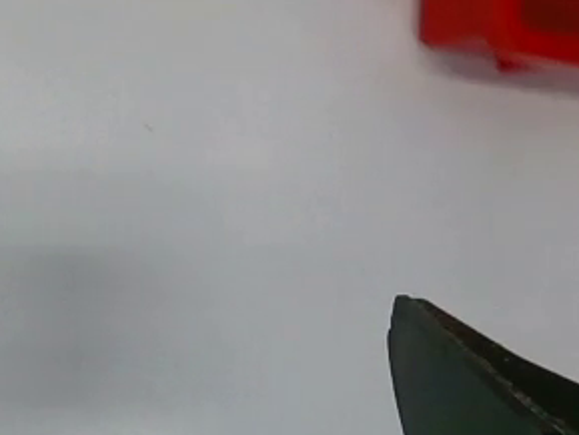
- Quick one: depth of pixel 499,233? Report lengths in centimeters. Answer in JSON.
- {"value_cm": 51.4}
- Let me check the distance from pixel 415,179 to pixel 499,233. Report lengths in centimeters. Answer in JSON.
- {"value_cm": 7.7}
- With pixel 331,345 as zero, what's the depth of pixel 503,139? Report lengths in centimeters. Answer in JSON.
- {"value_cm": 7.0}
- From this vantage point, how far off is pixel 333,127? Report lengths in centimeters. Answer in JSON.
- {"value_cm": 44.1}
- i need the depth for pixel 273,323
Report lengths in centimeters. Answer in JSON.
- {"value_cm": 42.2}
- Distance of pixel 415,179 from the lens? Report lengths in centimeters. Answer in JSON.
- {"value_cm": 47.5}
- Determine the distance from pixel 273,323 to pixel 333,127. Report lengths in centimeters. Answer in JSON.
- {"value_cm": 11.3}
